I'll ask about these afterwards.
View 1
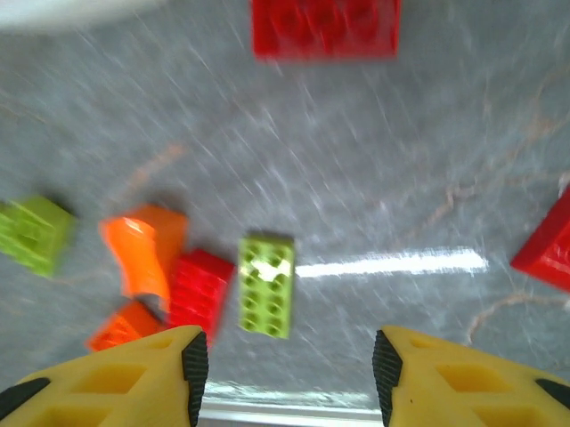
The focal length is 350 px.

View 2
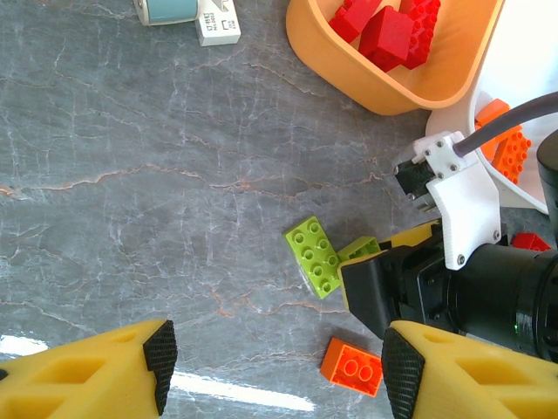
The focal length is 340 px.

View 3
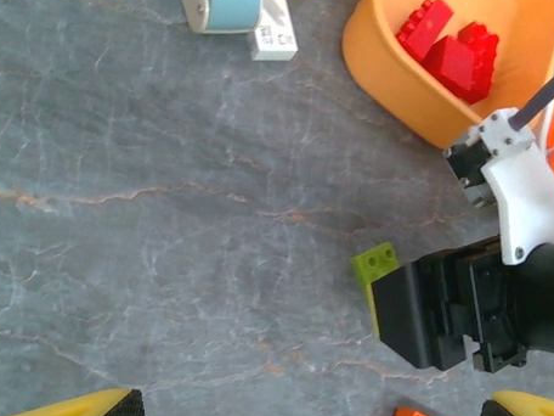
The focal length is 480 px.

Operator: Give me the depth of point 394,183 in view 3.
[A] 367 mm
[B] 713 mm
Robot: A
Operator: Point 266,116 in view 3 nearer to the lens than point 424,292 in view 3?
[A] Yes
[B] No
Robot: B
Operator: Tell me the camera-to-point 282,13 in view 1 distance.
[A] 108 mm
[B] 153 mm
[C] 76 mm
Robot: B
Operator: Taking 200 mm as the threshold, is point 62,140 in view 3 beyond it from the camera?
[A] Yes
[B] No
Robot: A
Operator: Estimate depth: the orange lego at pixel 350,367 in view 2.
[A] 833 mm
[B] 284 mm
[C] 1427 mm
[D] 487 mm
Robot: B
